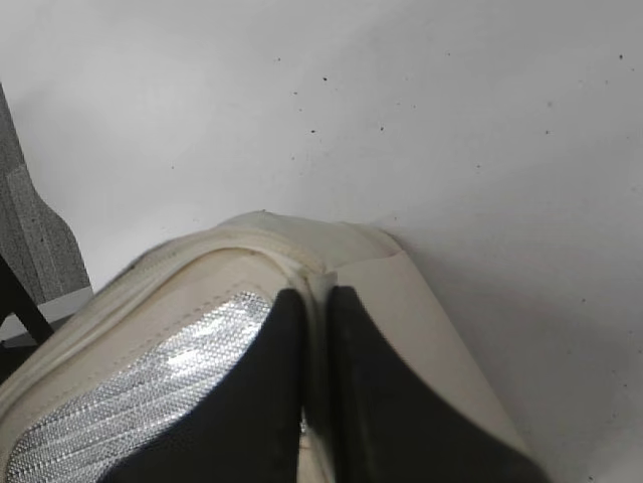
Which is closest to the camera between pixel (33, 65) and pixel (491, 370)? pixel (491, 370)
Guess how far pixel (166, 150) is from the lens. 310mm
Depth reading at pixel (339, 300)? 107mm
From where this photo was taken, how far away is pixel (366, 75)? 247mm
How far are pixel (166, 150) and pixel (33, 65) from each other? 151mm
